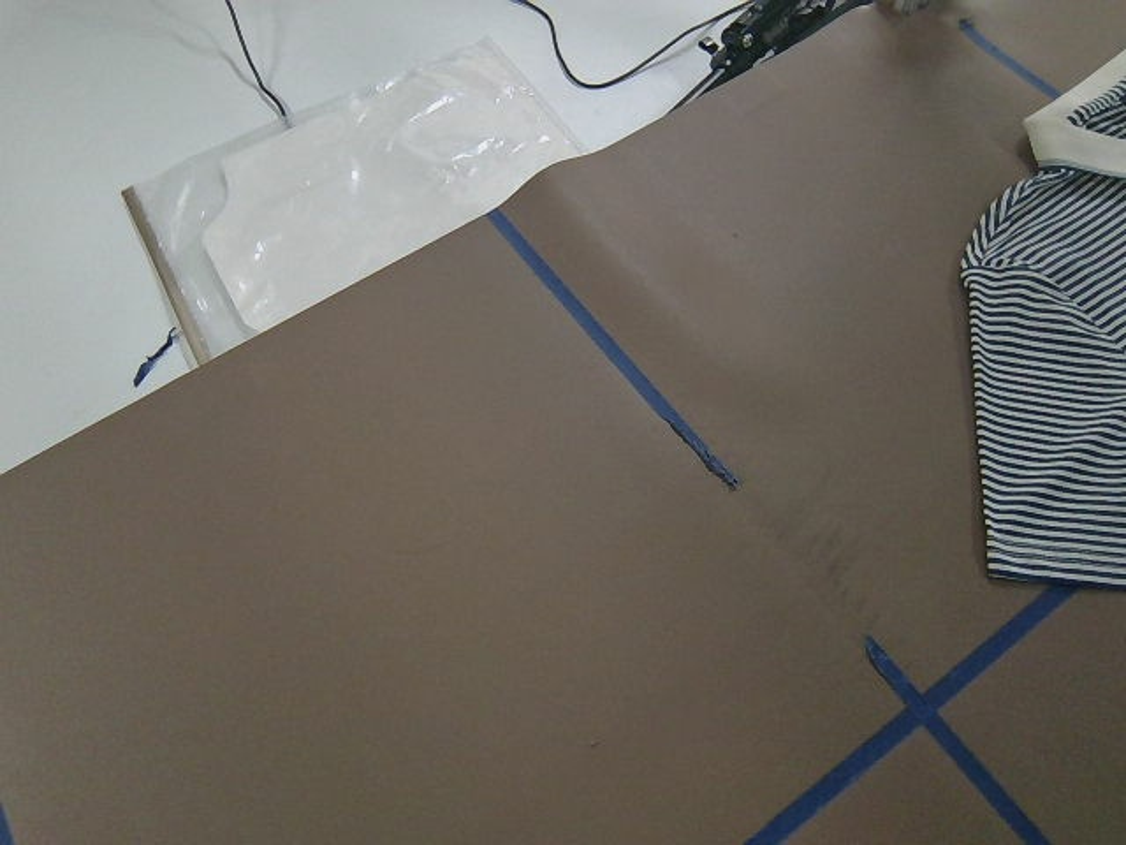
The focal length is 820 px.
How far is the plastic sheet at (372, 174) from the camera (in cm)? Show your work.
Real span ≈ 36.7 cm
Edge pixels: (161, 277), (535, 96)
Apparent span = √((535 − 161)² + (277 − 96)²) = 415 px
Distance = focal length × real span ÷ apparent span = 820 × 36.7 ÷ 415 = 72.5 cm
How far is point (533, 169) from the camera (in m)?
0.721
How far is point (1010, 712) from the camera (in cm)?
40.5
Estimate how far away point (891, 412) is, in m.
0.485
